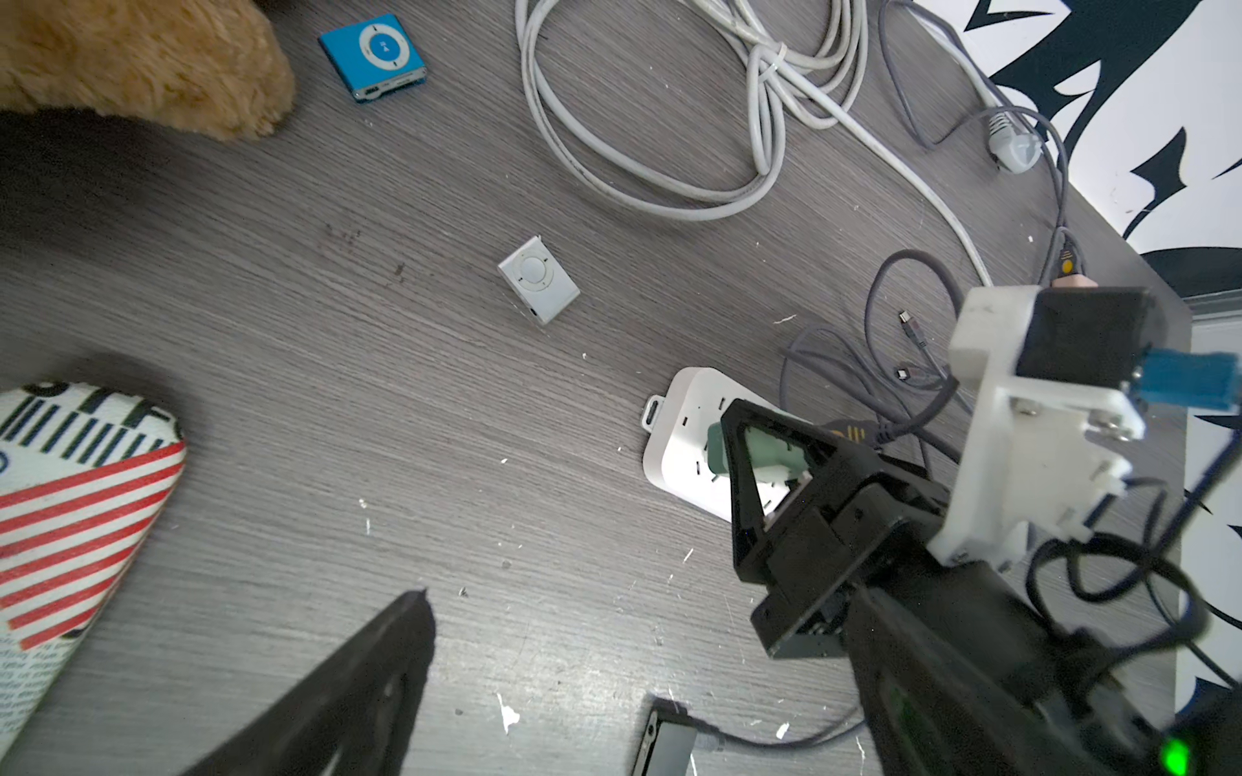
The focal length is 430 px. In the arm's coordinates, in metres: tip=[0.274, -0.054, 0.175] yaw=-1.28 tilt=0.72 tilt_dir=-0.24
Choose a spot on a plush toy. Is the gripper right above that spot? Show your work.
Plush toy: at (135, 59)
Where the gripper would land: (517, 509)
Error right in the picture ≈ -0.150 m
Error up in the picture ≈ 0.165 m
Picture right, in the arm's axes = (cos(yaw), sin(yaw)) = (cos(-1.28), sin(-1.28)) = (0.287, -0.958)
Picture up, in the arm's axes = (-sin(yaw), cos(yaw)) = (0.958, 0.287)
Move = error right × picture right + error up × picture up = -0.150 × (0.287, -0.958) + 0.165 × (0.958, 0.287) = (0.115, 0.191) m
New position = tip + move = (0.274, -0.054) + (0.115, 0.191) = (0.389, 0.137) m
Distance to move = √(0.115² + 0.191²) = 0.223 m
Lined up (within 0.02 m)? 0.223 ≥ 0.02, so no
